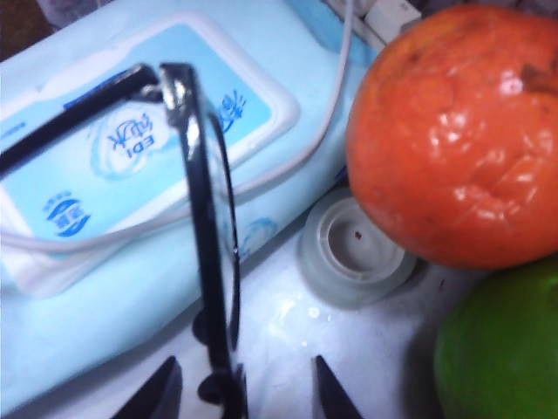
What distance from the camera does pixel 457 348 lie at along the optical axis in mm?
121

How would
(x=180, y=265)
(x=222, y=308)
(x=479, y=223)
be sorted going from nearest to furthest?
(x=222, y=308) < (x=479, y=223) < (x=180, y=265)

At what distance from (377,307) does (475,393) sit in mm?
59

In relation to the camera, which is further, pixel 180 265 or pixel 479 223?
pixel 180 265

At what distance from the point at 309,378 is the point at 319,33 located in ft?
0.46

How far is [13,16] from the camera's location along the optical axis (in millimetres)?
153

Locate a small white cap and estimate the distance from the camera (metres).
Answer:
[353, 253], 0.163 metres

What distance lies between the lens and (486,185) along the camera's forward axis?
96mm

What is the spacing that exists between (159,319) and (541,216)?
0.378 ft

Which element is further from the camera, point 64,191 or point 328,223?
point 328,223

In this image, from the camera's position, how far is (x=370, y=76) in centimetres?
11.9

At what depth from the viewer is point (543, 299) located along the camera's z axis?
0.11 m

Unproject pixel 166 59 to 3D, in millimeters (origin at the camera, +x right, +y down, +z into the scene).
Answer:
(-46, -58, 157)

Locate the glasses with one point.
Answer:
(199,219)

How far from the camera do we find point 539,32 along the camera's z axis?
0.10 meters

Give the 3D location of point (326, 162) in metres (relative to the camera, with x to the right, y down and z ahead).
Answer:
(0.016, -0.017, 0.148)

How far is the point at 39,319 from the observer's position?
0.399 feet

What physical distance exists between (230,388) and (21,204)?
98mm

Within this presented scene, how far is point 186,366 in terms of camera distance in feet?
0.50
